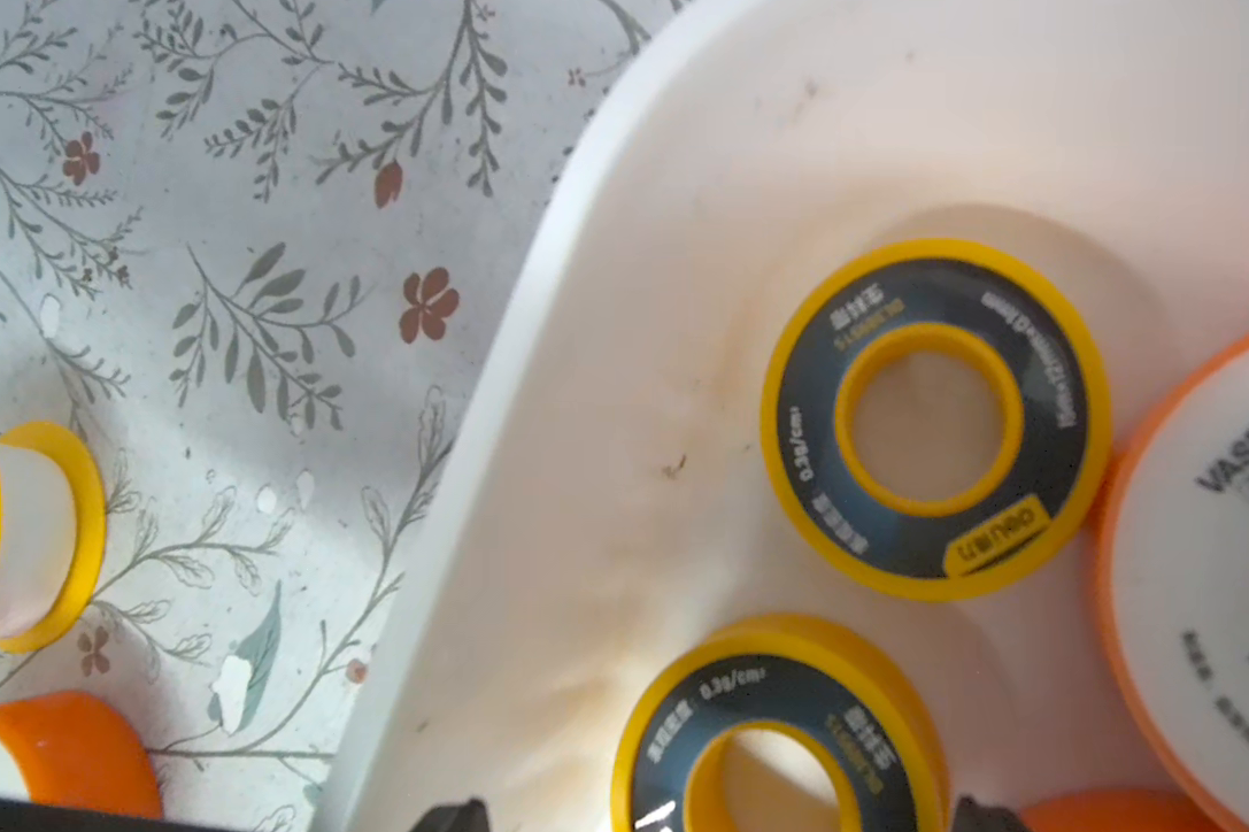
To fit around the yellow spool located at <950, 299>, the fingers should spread 5.3 cm.
